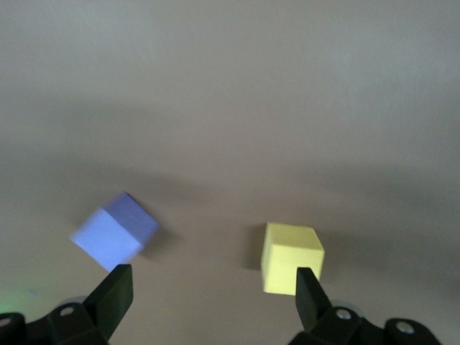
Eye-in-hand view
Query: If the frame were rotated by one half-turn, where would the yellow-green block at (292, 247) sit relative to the soft-edged purple foam cube at (117, 231), left or right?
Result: left
Query: Would pushing the soft-edged purple foam cube at (117, 231) toward the yellow-green block at (292, 247) send it rightward in this image?
Result: yes
